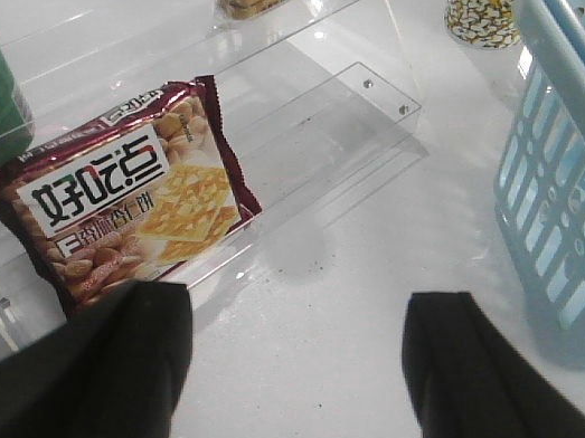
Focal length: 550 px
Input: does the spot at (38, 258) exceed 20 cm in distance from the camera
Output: yes
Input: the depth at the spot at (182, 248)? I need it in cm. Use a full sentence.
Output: Measured from the camera, the spot at (182, 248) is 37.1 cm away.
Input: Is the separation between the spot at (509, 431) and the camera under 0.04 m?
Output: no
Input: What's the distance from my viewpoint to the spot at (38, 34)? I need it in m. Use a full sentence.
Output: Looking through the camera, the spot at (38, 34) is about 0.555 m away.
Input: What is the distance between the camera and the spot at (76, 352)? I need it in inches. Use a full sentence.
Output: The estimated depth of the spot at (76, 352) from the camera is 3.3 in.
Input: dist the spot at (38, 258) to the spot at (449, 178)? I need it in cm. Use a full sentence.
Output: The spot at (38, 258) and the spot at (449, 178) are 31.2 cm apart.
